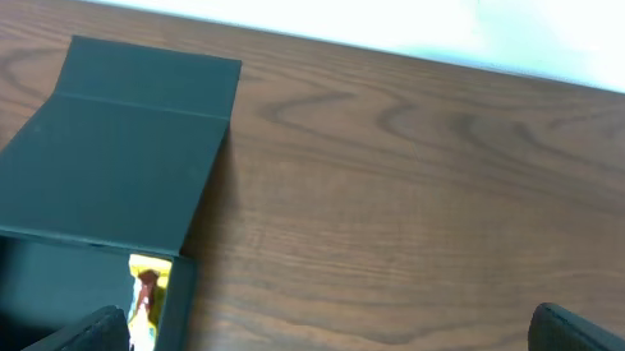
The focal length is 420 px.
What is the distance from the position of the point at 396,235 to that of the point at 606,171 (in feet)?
0.895

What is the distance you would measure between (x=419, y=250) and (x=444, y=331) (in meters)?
0.087

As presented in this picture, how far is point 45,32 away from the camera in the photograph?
0.503 meters

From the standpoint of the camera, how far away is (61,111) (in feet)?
1.504

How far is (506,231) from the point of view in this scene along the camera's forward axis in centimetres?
45.9

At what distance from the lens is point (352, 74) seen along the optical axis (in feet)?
1.663

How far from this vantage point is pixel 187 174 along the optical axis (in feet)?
1.361

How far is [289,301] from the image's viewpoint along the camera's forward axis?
427 millimetres

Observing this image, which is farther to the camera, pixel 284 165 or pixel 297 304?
pixel 284 165

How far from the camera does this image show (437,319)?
1.406ft

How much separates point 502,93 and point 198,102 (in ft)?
1.211

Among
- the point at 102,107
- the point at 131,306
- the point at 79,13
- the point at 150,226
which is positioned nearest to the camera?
the point at 150,226

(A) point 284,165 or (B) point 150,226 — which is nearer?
(B) point 150,226

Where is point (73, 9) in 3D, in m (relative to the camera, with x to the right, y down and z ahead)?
(-0.291, -0.203, 0.514)

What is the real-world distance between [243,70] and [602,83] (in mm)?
452

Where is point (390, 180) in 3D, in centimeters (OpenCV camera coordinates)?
(8.9, 0.6, 47.0)

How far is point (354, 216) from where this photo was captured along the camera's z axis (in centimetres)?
45.6

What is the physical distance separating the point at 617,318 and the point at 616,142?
21.1 centimetres

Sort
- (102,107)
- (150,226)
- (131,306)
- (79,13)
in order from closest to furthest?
1. (150,226)
2. (131,306)
3. (102,107)
4. (79,13)

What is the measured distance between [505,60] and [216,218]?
0.396 m

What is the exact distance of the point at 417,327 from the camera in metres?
0.426

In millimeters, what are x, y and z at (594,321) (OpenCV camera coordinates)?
(307, 158, 435)

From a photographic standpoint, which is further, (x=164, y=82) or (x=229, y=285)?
(x=164, y=82)
